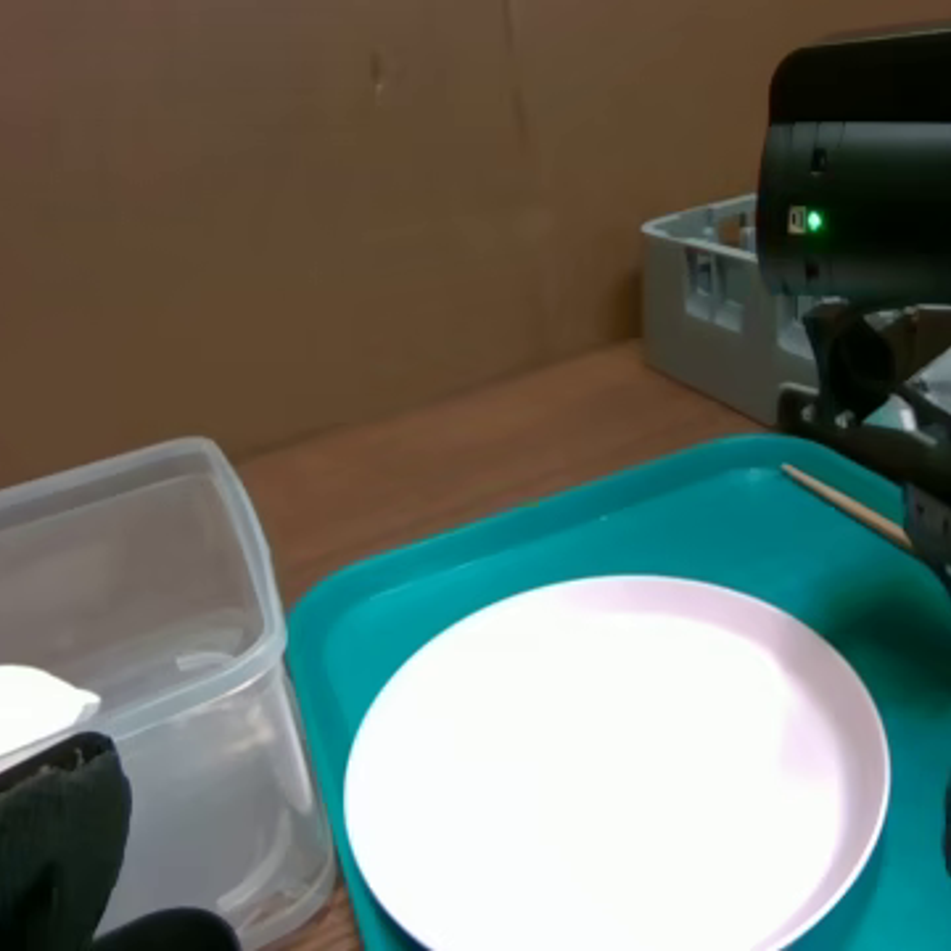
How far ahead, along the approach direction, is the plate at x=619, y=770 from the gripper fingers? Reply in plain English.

The forward offset of the plate from the gripper's fingertips along the approach axis is 161 millimeters.

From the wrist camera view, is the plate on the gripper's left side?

Nope

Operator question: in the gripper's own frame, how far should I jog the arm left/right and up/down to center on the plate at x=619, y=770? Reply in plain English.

To line the gripper up with the plate at x=619, y=770 in its own frame, it should move 29 millimeters right and 158 millimeters down.

